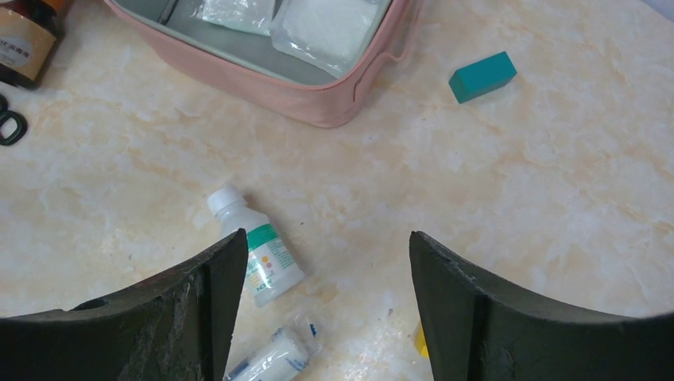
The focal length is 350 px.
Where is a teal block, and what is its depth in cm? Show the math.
Location: (485, 75)
Endpoints: (476, 62), (488, 92)
Size in the image = √((488 - 476)² + (92 - 62)²) = 32 px
Actual size ≈ 2.9 cm
Depth = focal length × actual size / size in the image = 350 × 2.9 / 32 = 31.7 cm
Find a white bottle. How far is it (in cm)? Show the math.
Location: (274, 274)
Endpoints: (216, 191), (282, 292)
Size in the image = √((282 - 216)² + (292 - 191)²) = 121 px
Actual size ≈ 9.9 cm
Depth = focal length × actual size / size in the image = 350 × 9.9 / 121 = 28.6 cm
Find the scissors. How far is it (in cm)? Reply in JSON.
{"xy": [10, 140], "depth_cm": 32.8}
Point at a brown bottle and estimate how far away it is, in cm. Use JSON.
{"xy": [29, 31], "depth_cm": 31.2}
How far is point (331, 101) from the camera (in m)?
0.271
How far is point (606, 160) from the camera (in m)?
0.320
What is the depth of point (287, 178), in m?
0.322
